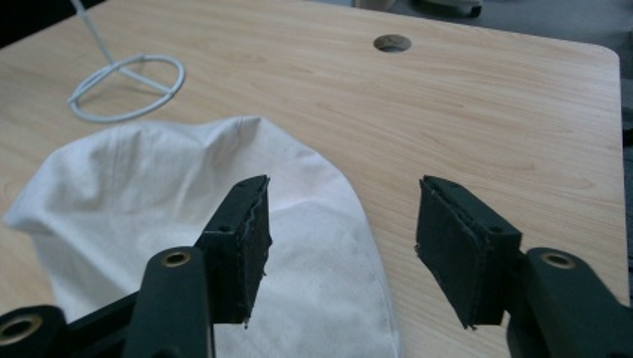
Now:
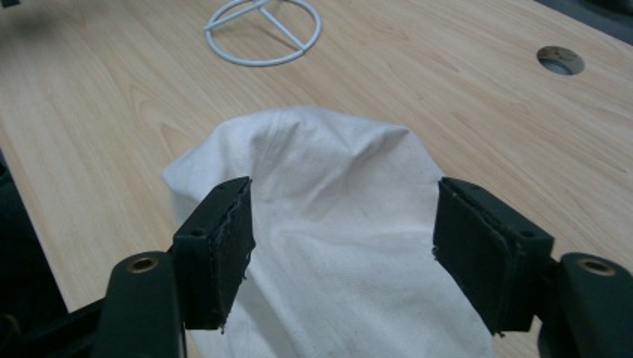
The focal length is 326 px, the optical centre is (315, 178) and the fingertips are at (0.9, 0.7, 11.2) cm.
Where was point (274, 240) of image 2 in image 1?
[146, 249]
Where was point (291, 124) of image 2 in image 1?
[133, 133]
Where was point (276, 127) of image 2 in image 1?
[116, 139]
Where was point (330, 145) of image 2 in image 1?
[179, 143]
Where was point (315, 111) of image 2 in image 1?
[164, 122]
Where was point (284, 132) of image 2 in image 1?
[126, 142]
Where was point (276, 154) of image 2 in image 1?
[126, 165]
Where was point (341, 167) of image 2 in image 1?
[197, 161]
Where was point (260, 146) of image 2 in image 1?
[104, 160]
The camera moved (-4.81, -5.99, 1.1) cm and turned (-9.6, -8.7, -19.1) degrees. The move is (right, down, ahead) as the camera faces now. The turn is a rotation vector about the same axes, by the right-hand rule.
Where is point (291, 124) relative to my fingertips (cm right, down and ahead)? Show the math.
In image 1: (133, 133)
Lens distortion: small
Corrected for the turn = (133, 133) rotated by (9.6, 8.7, 19.1) degrees = (218, 32)
Parallax in y = 32 - 124 = -92 px
Pixels from centre = 32 - 178 = -146 px
Depth = (focal length * move down - pixels from centre * move ahead) / parallax = (326 * (-5.99) - (-146) * 1.1) / (-92) = (-1952.74 - (-160.6)) / (-92) = -1792.14 / (-92) = 19.5 cm
Right of the camera = (x - centre x) * depth / focal length = (291 - 315) * 19.5 / 326 = -1.4 cm
Down from the camera = (y - centre y) * depth / focal length = (124 - 178) * 19.5 / 326 = -3.2 cm
Offset = (right, down, depth) - fingertips = (-1.4, -3.2, 19.5) - (0.9, 0.7, 11.2) = (-2.3, -3.9, 8.3) cm
Between the fingers? no
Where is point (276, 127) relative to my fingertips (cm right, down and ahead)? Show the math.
In image 1: (116, 139)
Lens distortion: small
Corrected for the turn = (116, 139) rotated by (9.6, 8.7, 19.1) degrees = (201, 33)
Parallax in y = 33 - 127 = -94 px
Pixels from centre = 33 - 178 = -145 px
Depth = (focal length * move down - pixels from centre * move ahead) / parallax = (326 * (-5.99) - (-145) * 1.1) / (-94) = (-1952.74 - (-159.5)) / (-94) = -1793.24 / (-94) = 19.1 cm
Right of the camera = (x - centre x) * depth / focal length = (276 - 315) * 19.1 / 326 = -2.3 cm
Down from the camera = (y - centre y) * depth / focal length = (127 - 178) * 19.1 / 326 = -3.0 cm
Offset = (right, down, depth) - fingertips = (-2.3, -3.0, 19.1) - (0.9, 0.7, 11.2) = (-3.2, -3.7, 7.9) cm
Between the fingers? no
